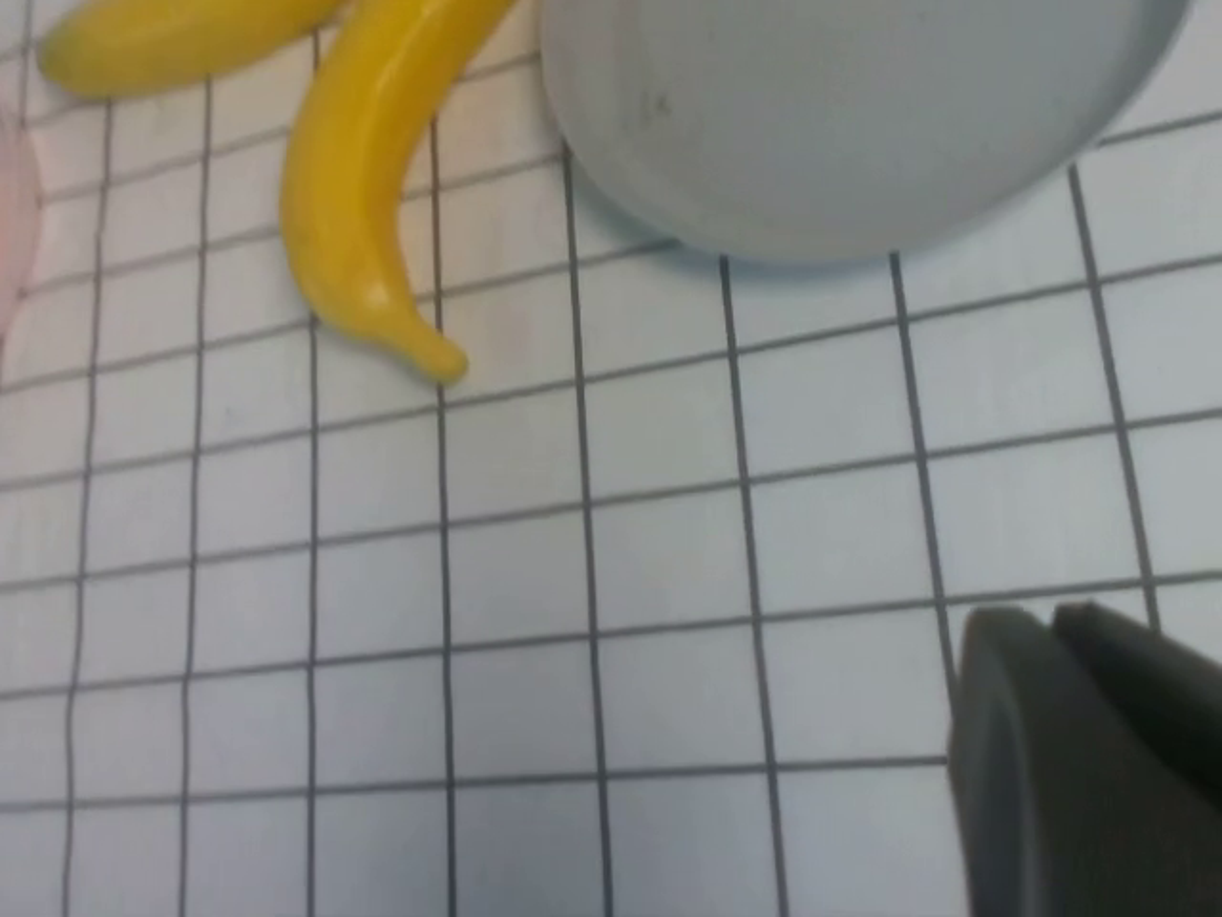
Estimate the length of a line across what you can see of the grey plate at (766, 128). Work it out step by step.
Real size: about 15.3 cm
Edge pixels: (564, 130), (1102, 130)
Size in pixels = 1102 - 564 = 538 px
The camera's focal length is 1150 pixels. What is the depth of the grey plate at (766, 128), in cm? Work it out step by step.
Depth = focal length * real size / size in pixels = 1150 * 15.3 / 538 = 32.7 cm
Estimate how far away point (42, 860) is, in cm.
39.5
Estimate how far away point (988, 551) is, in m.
0.30
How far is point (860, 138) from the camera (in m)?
0.33
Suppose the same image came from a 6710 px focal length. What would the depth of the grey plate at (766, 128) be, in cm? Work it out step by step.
Depth = focal length * real size / size in pixels = 6710 * 15.3 / 538 = 190.8 cm
